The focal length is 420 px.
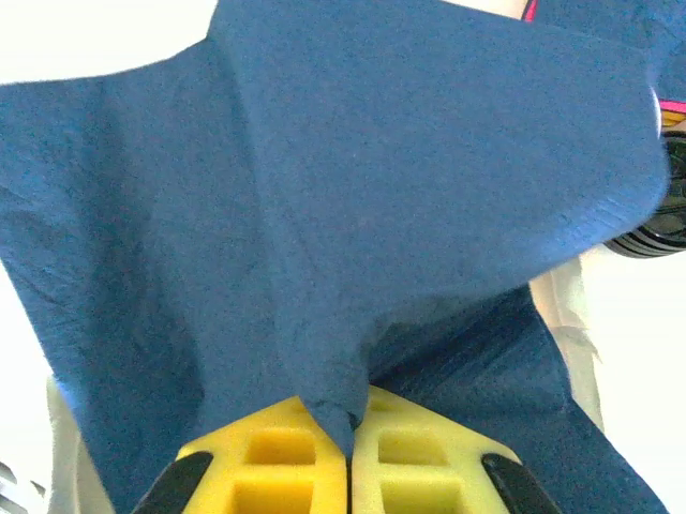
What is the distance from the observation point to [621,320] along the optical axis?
1.148 ft

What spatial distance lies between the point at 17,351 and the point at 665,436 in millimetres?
547

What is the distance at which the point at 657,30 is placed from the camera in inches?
12.95

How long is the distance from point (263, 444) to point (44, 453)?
1.279 feet

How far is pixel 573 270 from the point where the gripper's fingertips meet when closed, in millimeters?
332

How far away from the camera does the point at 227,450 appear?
65mm

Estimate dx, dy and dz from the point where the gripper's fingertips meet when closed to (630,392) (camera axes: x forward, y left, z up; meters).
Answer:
(0.244, -0.234, -0.076)

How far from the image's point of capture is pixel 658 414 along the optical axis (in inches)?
13.15

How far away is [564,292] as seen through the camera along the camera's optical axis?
356 millimetres

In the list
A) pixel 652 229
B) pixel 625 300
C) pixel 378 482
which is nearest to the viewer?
pixel 378 482

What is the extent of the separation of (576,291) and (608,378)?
0.074 m

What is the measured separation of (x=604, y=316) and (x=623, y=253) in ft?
0.180

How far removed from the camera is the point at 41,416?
35.7 centimetres

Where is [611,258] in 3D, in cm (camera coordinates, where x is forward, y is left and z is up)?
(36.0, -23.4, -0.1)

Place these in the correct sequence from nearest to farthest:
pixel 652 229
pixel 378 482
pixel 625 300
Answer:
pixel 378 482, pixel 652 229, pixel 625 300

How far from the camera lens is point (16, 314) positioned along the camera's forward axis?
0.376 m

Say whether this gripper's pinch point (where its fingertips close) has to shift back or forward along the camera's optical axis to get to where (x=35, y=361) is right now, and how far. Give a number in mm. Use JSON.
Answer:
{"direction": "forward", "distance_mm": 274}

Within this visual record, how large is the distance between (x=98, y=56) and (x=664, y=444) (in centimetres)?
62.3

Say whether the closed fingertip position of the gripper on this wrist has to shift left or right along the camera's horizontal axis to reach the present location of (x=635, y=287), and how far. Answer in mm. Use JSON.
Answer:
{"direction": "right", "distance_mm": 249}

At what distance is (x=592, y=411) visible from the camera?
33.7 cm

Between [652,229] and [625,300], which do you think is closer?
[652,229]

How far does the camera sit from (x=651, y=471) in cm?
32.6

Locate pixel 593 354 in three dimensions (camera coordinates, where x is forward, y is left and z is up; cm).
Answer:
(34.6, -20.9, -8.1)

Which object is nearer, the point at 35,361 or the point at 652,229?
the point at 652,229

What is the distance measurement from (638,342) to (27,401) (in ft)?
1.707

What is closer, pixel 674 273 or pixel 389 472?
pixel 389 472

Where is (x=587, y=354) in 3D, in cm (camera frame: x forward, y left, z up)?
(34.6, -20.4, -8.1)
